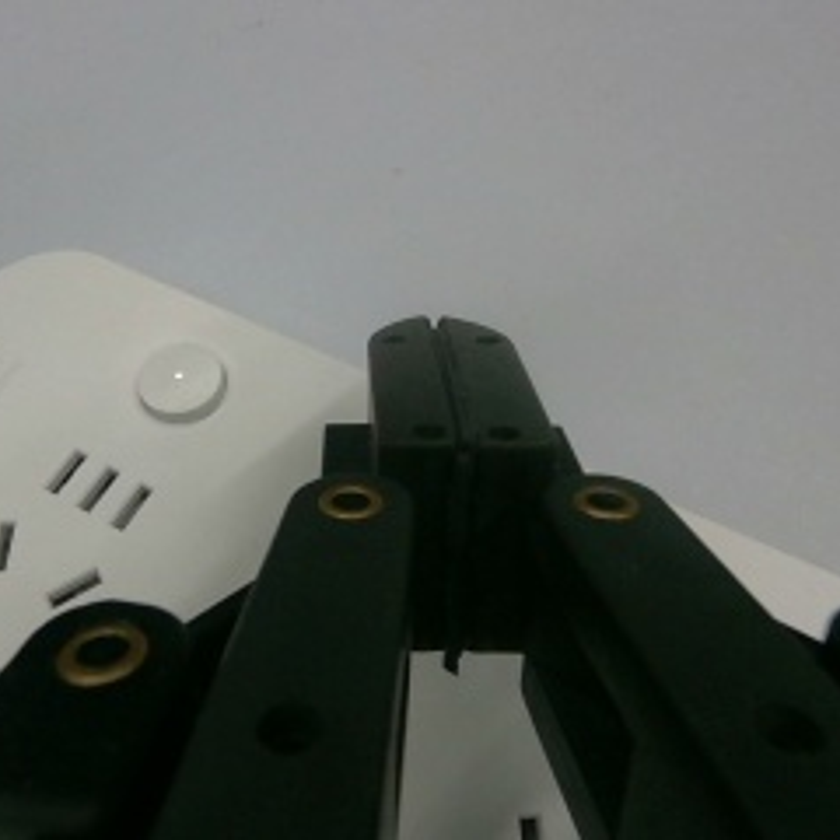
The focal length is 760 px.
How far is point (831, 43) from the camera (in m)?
0.232
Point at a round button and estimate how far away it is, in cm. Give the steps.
Position in the image: (183, 376)
Edges: (138, 383), (225, 383)
Span in pixels = 225 - 138 = 87 px
Real span: about 1.5 cm
Depth = focal length * real span / span in pixels = 760 * 1.5 / 87 = 13.1 cm
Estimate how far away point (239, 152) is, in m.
0.206
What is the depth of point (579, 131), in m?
0.210
